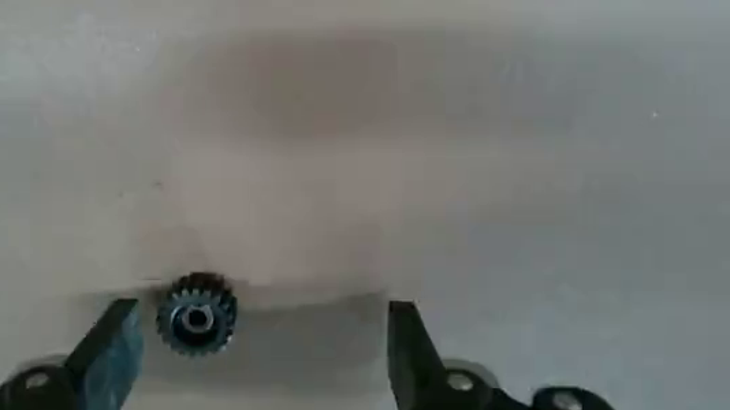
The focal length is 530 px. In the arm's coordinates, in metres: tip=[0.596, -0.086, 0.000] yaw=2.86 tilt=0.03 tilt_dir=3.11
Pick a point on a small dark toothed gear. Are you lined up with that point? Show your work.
Small dark toothed gear: at (197, 316)
Going straight down, the gripper lands at: (267, 315)
Gap right in the image ≈ -0.020 m
Gap up in the image ≈ 0.003 m
Image right, in the arm's axes = (cos(yaw), sin(yaw)) = (cos(2.86), sin(2.86)) = (-0.961, 0.278)
Image up, in the arm's axes = (-sin(yaw), cos(yaw)) = (-0.278, -0.961)
Move = gap right × image right + gap up × image up = -0.020 × (-0.961, 0.278) + 0.003 × (-0.278, -0.961) = (0.018, -0.008) m
New position = tip + move = (0.596, -0.086) + (0.018, -0.008) = (0.614, -0.094) m
Length of the move = √(0.018² + (-0.008)²) = 0.01970 m
Lined up (within 0.02 m)? 0.01970 < 0.02, so yes
